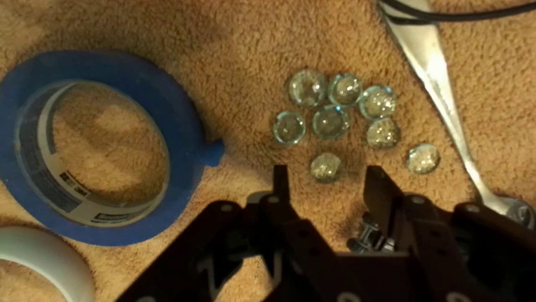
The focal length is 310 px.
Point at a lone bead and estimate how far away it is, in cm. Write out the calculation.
Pixel: (423, 158)
Edge pixels: (406, 158), (439, 158)
Size in pixels = 439 - 406 = 33 px
Actual size ≈ 1.8 cm
Distance from the camera = focal length × actual size / size in pixels = 310 × 1.8 / 33 = 16.9 cm
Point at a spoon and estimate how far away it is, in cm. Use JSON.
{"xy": [435, 71], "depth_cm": 15.9}
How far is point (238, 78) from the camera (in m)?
0.165
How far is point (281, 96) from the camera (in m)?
0.168
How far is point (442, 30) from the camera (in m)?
0.155
